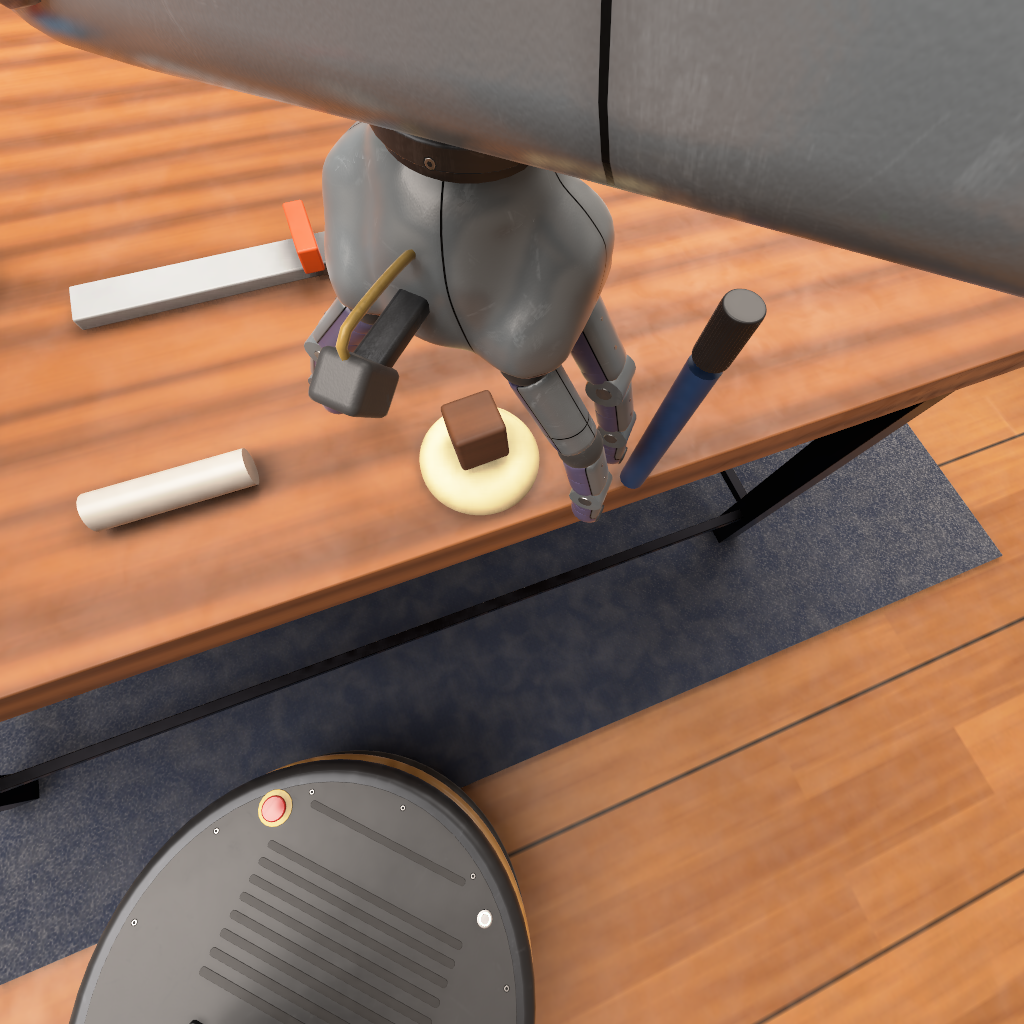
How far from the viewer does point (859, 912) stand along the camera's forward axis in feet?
3.12

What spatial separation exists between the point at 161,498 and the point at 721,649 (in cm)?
106.5

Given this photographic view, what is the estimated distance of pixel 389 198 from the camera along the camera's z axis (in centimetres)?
16.0

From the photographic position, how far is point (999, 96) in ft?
0.08

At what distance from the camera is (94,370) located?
0.38m

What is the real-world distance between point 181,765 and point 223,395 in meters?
0.91

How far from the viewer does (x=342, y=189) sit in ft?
0.59

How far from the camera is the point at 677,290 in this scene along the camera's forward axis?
44.1 cm

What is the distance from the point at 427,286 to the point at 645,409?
0.26 m

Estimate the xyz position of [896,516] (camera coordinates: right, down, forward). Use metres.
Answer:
(0.925, 0.011, 1.233)

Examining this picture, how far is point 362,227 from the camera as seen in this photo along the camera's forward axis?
0.596 feet

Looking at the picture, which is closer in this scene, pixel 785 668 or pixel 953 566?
pixel 785 668

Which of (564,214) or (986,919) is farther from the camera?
(986,919)

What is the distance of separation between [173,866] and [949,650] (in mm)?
1510

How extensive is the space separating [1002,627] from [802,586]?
1.533 feet

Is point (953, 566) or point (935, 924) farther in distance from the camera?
point (953, 566)

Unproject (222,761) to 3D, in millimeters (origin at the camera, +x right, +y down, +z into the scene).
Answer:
(-547, 471, 968)

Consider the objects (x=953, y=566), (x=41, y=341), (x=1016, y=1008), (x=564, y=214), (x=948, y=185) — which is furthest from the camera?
(x=953, y=566)

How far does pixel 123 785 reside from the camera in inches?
37.21

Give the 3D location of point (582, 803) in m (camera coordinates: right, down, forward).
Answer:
(0.136, 0.563, 0.989)

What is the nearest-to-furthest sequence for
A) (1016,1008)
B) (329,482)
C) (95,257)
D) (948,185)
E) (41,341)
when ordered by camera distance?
1. (948,185)
2. (329,482)
3. (41,341)
4. (95,257)
5. (1016,1008)

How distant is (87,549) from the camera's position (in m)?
0.33

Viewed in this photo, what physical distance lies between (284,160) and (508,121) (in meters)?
0.56
